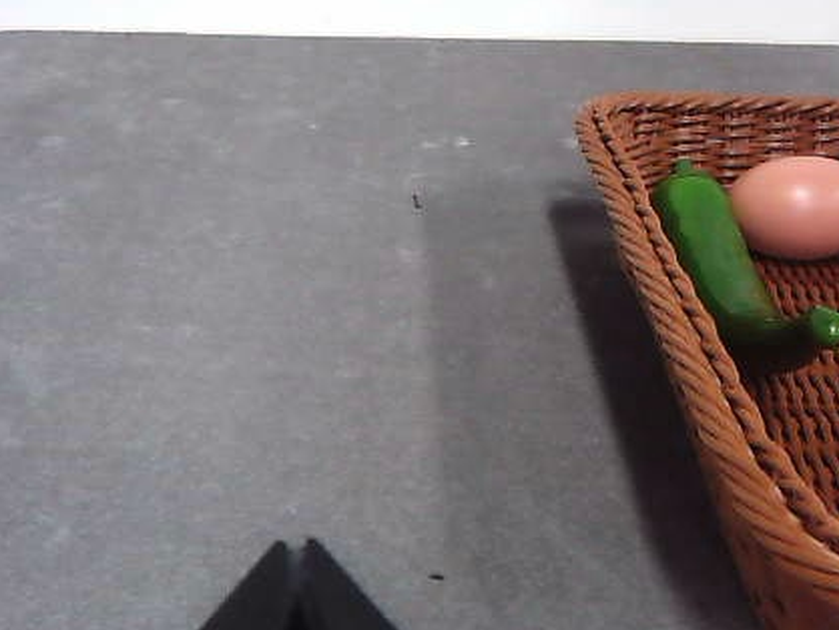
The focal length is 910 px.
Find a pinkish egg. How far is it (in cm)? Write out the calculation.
Location: (805, 205)
Opposite edges: (796, 157), (821, 258)
Size in pixels = √((821 − 796)² + (258 − 157)²) = 104 px
Real size ≈ 4.3 cm
Distance from the camera = focal length × real size / size in pixels = 910 × 4.3 / 104 = 37.6 cm
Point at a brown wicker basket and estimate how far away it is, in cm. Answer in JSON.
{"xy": [765, 468], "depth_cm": 21.4}
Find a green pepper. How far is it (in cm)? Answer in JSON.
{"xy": [715, 255], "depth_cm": 34.5}
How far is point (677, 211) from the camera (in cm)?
36.8
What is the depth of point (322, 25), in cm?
70.5
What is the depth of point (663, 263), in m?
0.292
